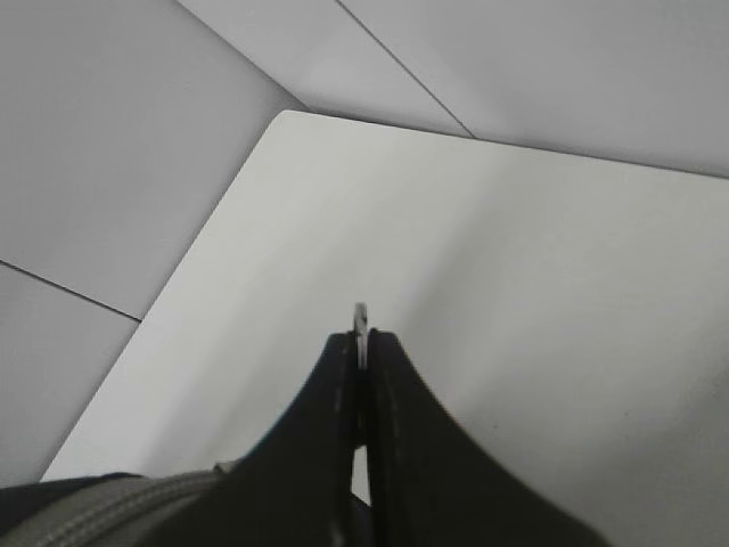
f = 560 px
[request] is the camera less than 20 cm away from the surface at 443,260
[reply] Nope.
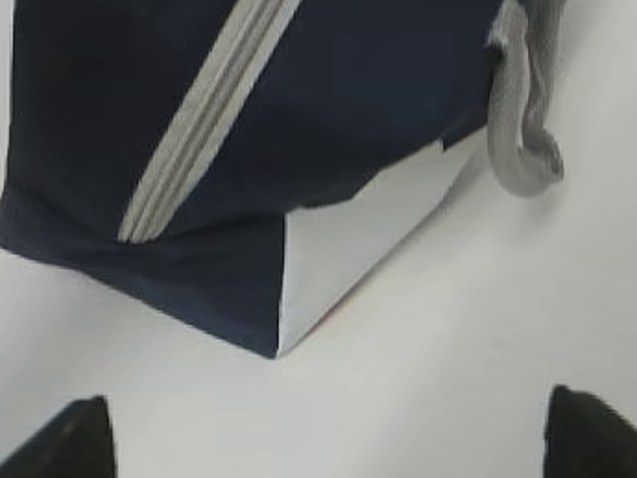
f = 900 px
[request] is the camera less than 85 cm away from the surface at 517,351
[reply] Yep.
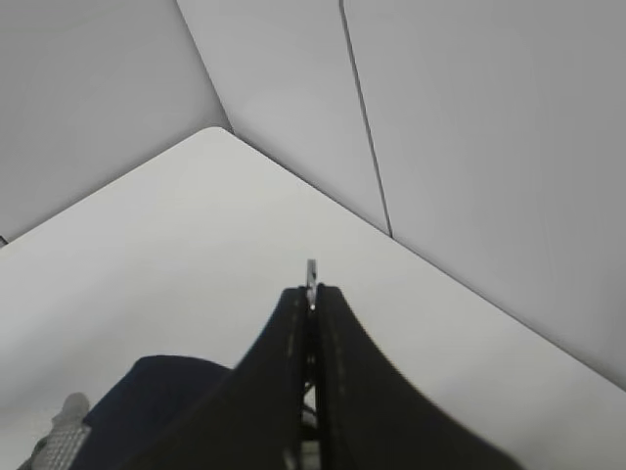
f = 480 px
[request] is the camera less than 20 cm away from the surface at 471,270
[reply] Nope.
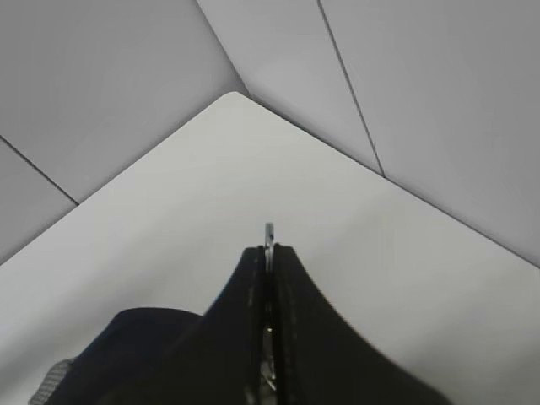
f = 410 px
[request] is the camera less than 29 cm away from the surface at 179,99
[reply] Nope.
